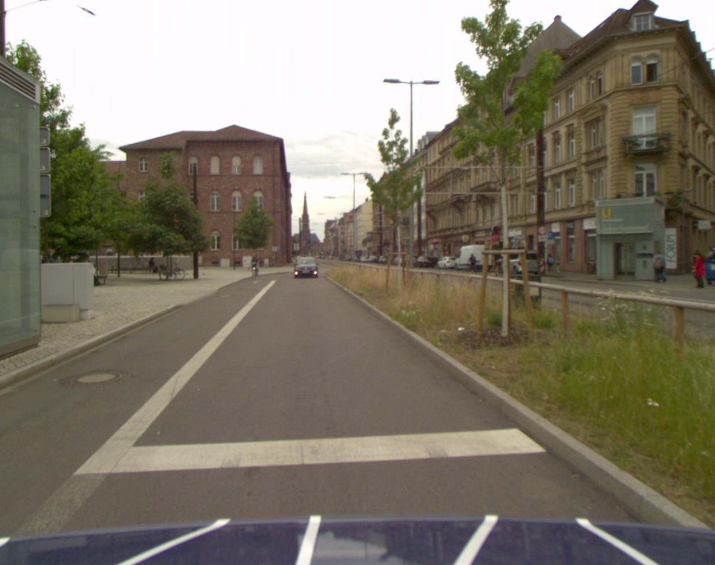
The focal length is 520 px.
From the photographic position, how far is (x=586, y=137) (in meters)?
38.2

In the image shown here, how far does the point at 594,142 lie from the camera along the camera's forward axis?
3773 cm

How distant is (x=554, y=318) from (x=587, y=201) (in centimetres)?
3209

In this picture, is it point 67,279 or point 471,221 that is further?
point 471,221

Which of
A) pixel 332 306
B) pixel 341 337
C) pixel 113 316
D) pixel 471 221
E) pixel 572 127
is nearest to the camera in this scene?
pixel 341 337

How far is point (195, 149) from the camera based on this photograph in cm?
6568

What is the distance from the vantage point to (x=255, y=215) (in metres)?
52.9

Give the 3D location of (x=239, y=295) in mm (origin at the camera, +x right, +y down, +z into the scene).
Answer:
(-4817, 518, 20756)

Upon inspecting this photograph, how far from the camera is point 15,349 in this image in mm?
7603

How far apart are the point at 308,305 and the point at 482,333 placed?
8.11 meters

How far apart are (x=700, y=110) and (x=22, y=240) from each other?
48862 millimetres

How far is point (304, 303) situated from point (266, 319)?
4.02m

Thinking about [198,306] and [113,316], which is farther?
[198,306]

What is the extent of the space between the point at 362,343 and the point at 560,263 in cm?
3432

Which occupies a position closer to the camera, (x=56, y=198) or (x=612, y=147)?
(x=56, y=198)

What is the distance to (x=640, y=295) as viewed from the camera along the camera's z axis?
19.8 meters

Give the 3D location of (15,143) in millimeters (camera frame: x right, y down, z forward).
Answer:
(-5230, -2111, 7448)

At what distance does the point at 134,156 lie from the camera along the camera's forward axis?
62.2 metres

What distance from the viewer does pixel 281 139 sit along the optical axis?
65844 millimetres

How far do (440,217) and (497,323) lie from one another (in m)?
69.7

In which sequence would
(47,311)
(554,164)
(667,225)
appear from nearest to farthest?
(47,311)
(667,225)
(554,164)

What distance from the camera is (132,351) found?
9.17 metres

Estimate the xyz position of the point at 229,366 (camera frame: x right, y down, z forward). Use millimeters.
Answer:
(-1981, 1268, 7885)
